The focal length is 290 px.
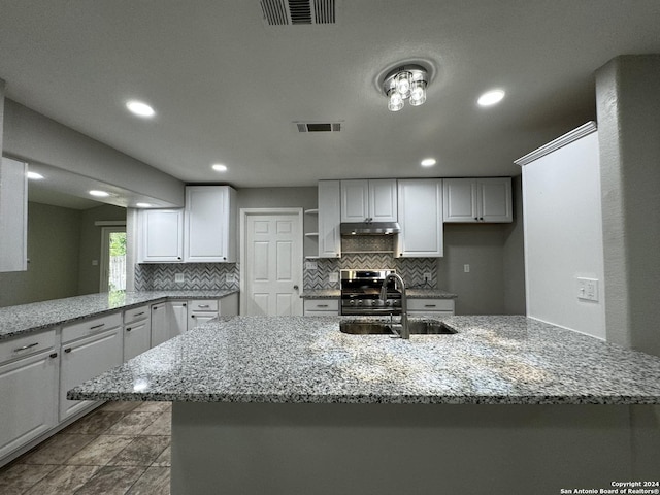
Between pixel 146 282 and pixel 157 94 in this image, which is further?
pixel 146 282

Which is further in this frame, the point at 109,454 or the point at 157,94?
the point at 109,454

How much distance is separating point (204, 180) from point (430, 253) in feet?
9.88

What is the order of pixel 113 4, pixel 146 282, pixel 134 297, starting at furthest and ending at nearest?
pixel 146 282 → pixel 134 297 → pixel 113 4

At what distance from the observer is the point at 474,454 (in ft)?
3.68

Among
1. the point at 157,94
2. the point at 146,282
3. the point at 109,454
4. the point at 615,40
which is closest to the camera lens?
the point at 615,40

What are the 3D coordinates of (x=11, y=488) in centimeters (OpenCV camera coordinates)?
(-191, 145, 171)

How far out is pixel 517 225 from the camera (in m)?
3.59

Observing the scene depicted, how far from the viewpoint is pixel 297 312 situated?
403 centimetres

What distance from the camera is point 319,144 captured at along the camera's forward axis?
8.14 feet

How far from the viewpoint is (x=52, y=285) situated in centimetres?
517

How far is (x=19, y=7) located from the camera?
1.10 meters

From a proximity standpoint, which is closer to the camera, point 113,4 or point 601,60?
point 113,4

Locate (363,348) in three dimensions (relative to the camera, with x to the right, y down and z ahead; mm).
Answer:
(157, 470, 1333)

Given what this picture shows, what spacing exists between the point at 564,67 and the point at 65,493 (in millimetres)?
3645

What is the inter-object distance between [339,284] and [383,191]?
1.36m

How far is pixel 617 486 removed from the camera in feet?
3.65

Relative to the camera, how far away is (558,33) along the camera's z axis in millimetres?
1237

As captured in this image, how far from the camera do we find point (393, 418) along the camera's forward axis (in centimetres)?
113

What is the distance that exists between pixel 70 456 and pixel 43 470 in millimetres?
142

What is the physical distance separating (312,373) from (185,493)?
2.35ft

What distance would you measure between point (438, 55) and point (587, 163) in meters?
0.98

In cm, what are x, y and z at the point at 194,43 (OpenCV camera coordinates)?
(-61, -92, 129)
